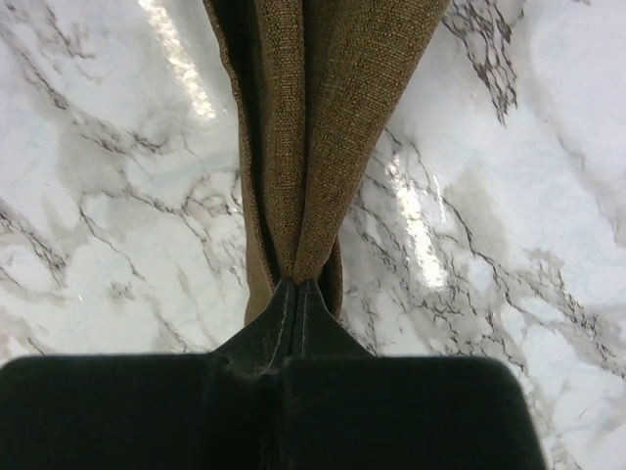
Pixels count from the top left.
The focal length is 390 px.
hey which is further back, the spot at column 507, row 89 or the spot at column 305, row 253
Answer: spot at column 507, row 89
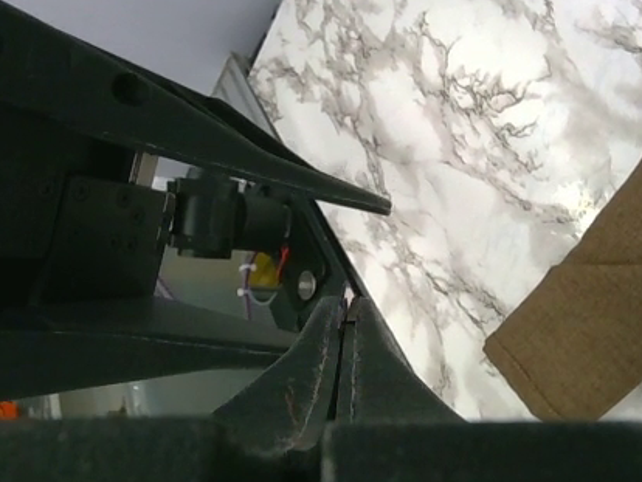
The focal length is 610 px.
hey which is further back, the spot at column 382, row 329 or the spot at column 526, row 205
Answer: spot at column 526, row 205
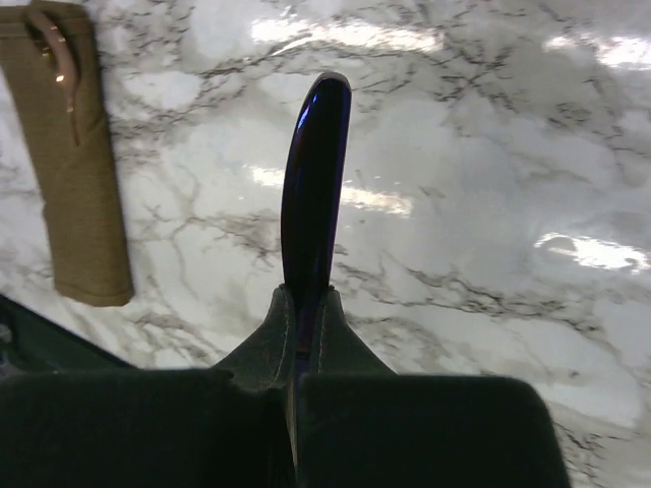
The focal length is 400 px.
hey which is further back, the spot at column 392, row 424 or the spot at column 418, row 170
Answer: spot at column 418, row 170
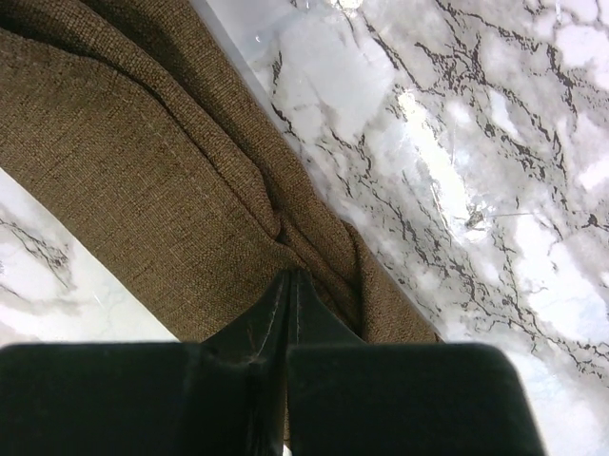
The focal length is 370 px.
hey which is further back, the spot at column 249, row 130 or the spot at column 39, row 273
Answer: spot at column 39, row 273
